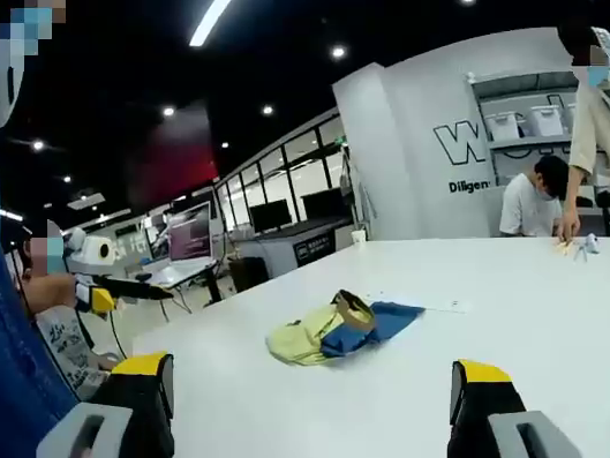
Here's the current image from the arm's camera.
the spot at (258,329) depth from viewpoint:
54.3 cm
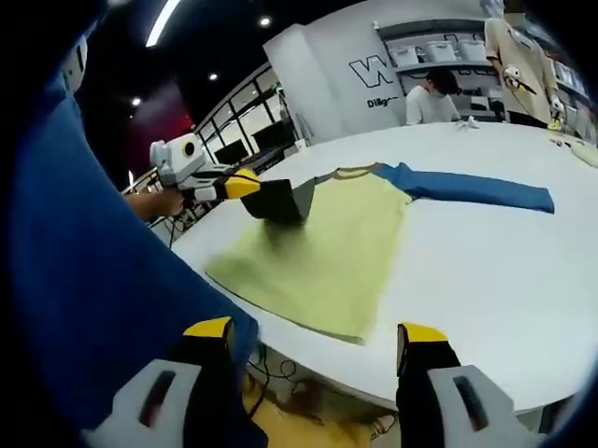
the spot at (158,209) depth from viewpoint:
28.1 cm
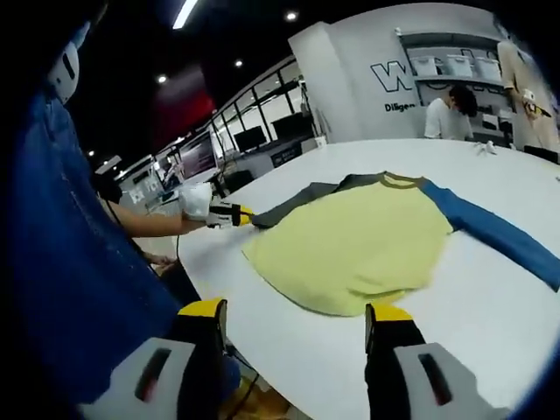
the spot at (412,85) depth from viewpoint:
158.8 cm
